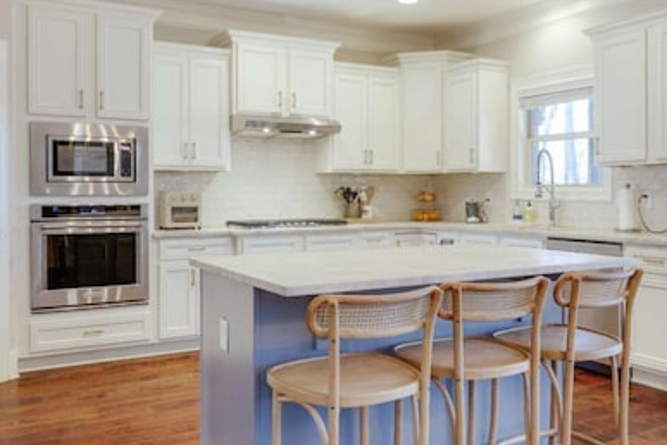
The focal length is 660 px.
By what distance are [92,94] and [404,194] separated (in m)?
3.25

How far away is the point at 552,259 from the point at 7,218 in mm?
3429

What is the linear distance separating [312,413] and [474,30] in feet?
16.6

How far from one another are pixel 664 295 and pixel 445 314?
2.31 metres

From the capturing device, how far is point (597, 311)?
14.5ft

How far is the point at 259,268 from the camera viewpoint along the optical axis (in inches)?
99.1

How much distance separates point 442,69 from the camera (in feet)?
20.2

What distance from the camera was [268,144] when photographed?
6034 mm

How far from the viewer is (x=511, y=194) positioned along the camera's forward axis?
5.96 metres

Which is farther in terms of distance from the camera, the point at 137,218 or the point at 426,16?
the point at 426,16

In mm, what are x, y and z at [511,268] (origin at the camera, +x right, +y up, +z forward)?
(694, -177, 2569)

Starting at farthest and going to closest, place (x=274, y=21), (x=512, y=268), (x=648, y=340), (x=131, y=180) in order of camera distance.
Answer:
(x=274, y=21) > (x=131, y=180) > (x=648, y=340) > (x=512, y=268)

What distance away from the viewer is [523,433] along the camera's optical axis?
303 centimetres

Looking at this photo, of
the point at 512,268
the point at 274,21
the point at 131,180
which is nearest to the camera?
the point at 512,268

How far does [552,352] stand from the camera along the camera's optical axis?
8.23 feet

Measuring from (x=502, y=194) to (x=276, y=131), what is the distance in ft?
7.05

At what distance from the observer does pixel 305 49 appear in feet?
18.7

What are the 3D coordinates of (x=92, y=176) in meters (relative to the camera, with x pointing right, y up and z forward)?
(-1.70, 0.32, 4.72)

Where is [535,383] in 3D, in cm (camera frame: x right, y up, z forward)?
(73, -58, 238)

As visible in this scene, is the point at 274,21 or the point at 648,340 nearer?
the point at 648,340

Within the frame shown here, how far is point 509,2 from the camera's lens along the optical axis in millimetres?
5526

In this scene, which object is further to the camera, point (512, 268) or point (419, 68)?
point (419, 68)

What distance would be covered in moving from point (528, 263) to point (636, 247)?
5.86 feet
